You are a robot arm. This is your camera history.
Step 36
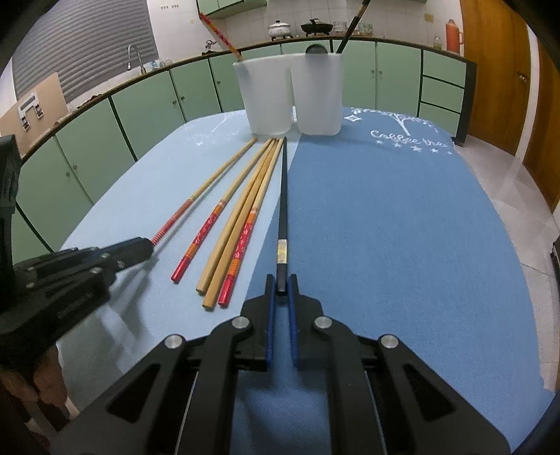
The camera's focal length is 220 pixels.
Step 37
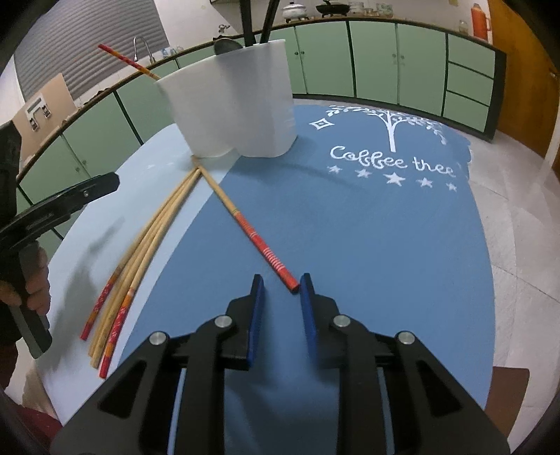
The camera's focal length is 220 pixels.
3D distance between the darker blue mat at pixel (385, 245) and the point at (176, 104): 24.9 cm
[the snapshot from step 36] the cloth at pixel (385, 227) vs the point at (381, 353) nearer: the point at (381, 353)
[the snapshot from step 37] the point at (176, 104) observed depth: 19.2 cm
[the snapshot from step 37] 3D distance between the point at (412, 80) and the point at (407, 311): 171.0 cm
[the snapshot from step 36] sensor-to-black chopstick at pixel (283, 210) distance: 17.6 cm
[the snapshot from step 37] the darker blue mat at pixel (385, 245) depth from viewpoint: 13.2 cm
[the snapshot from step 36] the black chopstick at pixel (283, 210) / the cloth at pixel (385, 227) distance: 8.5 cm
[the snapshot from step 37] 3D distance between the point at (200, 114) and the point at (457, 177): 27.7 cm
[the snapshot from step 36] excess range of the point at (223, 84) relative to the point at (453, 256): 147.4 cm
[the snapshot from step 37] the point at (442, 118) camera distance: 110.8 cm
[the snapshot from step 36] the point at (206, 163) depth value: 27.1 cm
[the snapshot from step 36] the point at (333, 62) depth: 20.3 cm
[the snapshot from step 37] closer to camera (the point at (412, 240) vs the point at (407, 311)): the point at (407, 311)
